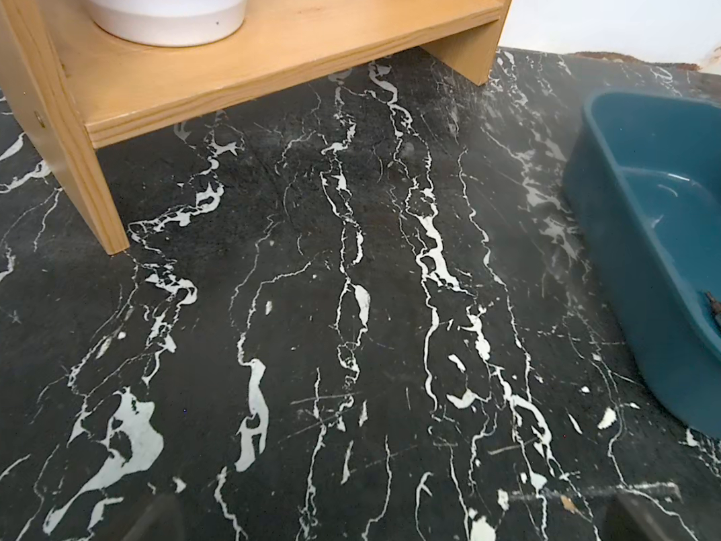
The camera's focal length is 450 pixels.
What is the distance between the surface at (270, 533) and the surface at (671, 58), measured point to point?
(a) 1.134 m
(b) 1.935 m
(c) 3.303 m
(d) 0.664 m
d
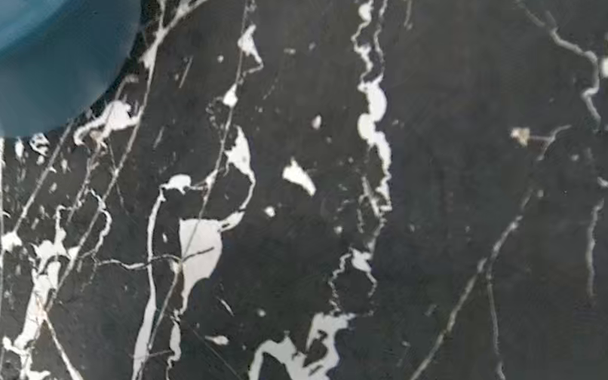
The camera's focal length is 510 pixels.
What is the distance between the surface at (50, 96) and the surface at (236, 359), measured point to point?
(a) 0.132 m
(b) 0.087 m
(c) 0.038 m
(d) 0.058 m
b
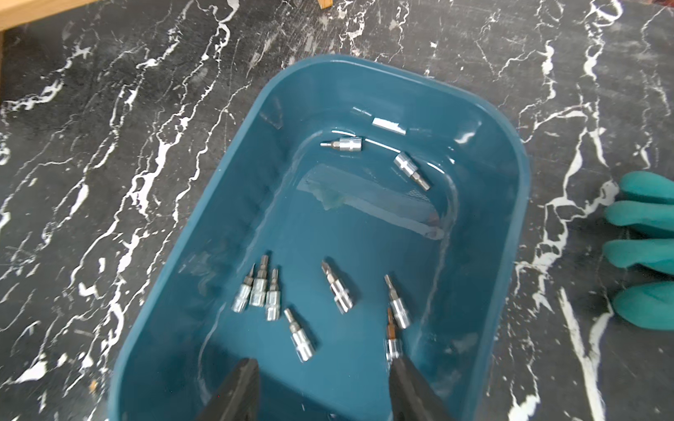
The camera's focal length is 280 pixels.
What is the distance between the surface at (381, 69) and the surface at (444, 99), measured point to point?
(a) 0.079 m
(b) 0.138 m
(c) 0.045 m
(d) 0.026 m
c
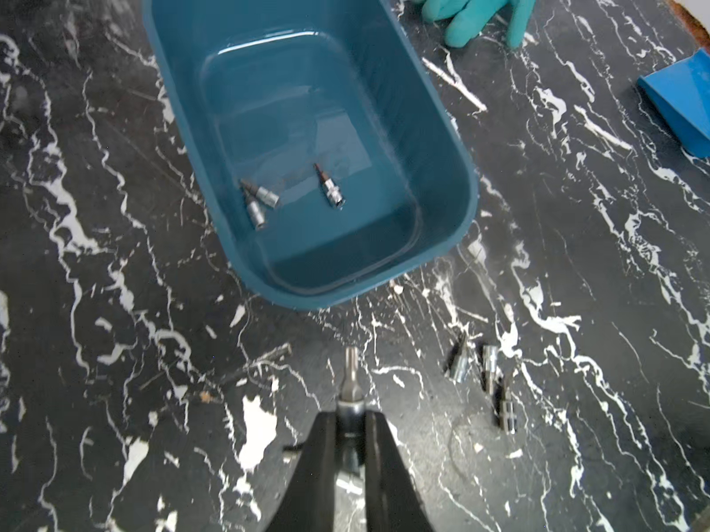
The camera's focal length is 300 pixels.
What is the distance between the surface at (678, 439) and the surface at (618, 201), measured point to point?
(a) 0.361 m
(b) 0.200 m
b
